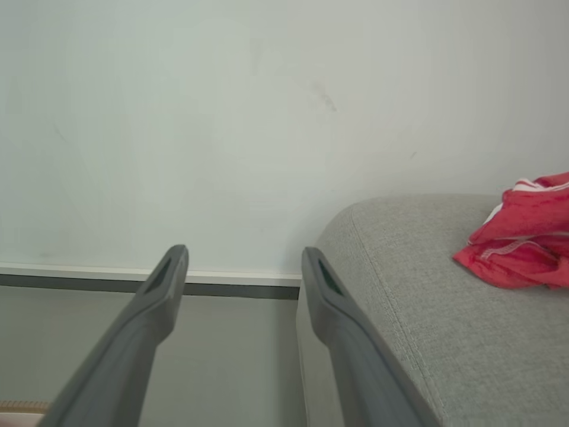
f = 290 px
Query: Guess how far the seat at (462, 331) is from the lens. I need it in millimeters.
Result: 213 mm, roughly.
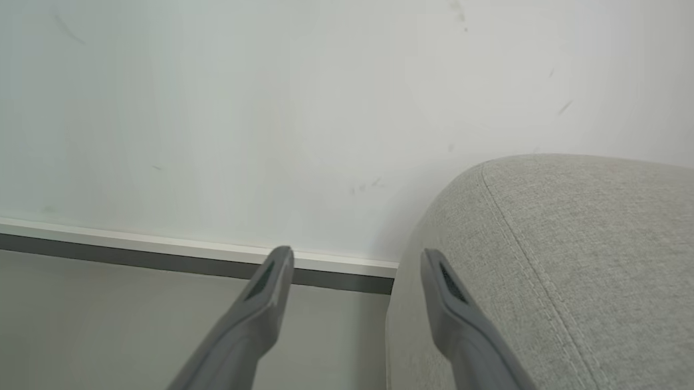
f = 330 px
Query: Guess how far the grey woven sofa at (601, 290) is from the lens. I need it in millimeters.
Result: 142 mm, roughly.
